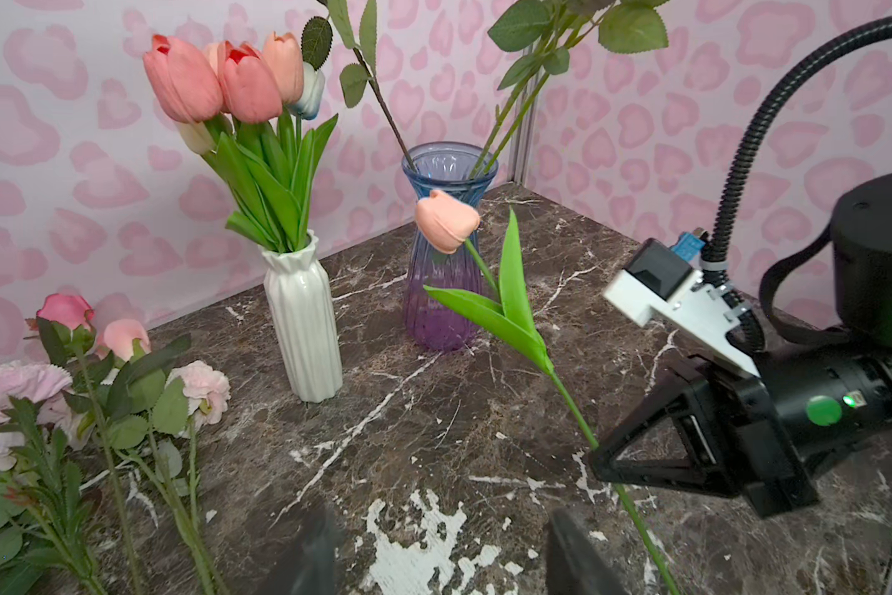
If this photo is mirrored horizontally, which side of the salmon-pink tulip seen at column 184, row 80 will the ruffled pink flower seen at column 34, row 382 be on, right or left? Right.
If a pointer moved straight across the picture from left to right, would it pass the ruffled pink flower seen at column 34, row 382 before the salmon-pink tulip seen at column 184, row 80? Yes.
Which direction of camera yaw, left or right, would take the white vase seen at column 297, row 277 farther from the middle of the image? Right.
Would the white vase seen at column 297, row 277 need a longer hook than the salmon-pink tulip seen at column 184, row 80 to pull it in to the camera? Yes.
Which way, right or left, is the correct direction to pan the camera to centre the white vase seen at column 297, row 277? Left.
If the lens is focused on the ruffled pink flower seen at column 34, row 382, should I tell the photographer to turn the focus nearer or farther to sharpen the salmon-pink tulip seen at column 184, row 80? Nearer.
